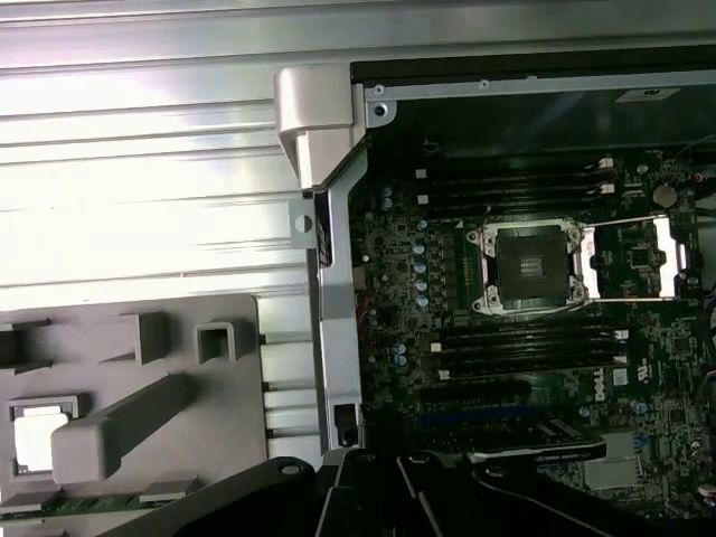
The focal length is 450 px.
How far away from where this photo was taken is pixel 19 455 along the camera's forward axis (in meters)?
0.345

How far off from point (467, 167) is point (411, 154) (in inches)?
2.04

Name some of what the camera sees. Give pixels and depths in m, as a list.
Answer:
- cpu (36, 440): 0.345 m
- grey fixture (169, 337): 0.365 m

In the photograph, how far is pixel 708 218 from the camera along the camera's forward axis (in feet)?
1.235

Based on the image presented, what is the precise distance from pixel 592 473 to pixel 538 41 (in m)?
0.363

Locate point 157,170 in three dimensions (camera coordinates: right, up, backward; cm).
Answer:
(-16.7, 8.9, -37.0)

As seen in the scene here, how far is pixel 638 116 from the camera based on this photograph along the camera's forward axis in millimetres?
286

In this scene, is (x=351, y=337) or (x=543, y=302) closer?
(x=351, y=337)

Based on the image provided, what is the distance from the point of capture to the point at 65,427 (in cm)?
22.7

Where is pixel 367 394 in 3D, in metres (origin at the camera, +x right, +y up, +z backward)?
(0.009, -0.094, -0.355)

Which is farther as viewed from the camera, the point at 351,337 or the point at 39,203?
the point at 39,203

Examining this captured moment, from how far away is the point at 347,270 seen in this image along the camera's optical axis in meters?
0.220

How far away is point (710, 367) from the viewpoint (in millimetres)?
360

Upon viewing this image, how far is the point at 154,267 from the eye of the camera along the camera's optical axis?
14.56 inches

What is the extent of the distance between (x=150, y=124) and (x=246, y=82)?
8.9 centimetres

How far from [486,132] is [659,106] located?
103mm

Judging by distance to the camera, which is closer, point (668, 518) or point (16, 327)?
point (16, 327)

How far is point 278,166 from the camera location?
37.2cm
